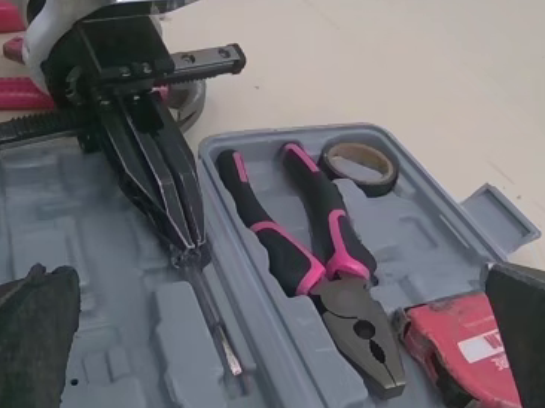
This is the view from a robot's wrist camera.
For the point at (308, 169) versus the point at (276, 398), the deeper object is the point at (308, 169).
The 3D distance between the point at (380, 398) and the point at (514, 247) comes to 4.5 inches.
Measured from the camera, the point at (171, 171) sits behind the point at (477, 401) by 1.5 inches.
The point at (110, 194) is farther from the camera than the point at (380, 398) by 2.0 inches.
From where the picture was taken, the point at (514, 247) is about 11.2 inches away.
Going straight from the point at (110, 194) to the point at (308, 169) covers 4.0 inches.
